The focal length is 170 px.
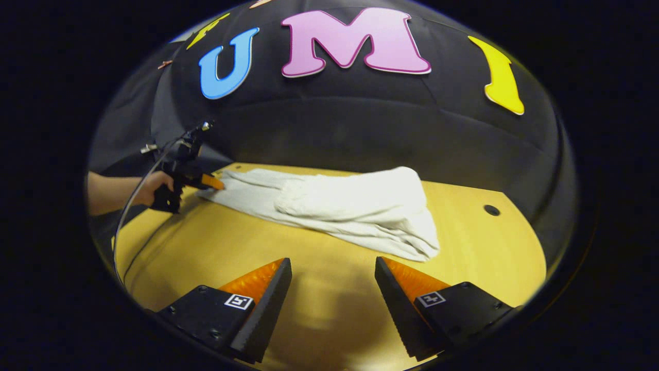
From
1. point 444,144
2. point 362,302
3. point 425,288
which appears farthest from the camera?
point 444,144

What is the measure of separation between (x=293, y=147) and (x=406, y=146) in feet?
1.027

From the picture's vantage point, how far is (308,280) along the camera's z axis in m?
0.184

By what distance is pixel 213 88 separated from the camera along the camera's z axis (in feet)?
1.149

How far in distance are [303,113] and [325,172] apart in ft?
0.661

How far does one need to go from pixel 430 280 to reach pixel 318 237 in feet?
0.647

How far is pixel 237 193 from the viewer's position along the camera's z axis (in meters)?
0.403

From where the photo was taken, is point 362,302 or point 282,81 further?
point 282,81

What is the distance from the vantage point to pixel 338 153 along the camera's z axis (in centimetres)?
43.1

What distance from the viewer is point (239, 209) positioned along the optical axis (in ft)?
1.101

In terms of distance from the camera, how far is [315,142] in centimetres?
43.0

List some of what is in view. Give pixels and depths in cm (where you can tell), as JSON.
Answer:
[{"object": "cable", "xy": [125, 209]}, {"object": "trousers", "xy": [355, 203], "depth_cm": 28.2}]

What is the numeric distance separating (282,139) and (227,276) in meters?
0.422

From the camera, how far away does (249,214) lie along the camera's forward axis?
0.324 metres

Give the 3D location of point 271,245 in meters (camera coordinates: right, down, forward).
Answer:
(-0.097, 0.103, 0.244)

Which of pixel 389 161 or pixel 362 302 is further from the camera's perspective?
pixel 389 161

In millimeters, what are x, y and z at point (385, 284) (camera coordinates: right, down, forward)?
(43, 85, 105)

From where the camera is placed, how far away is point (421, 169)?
37.7 cm
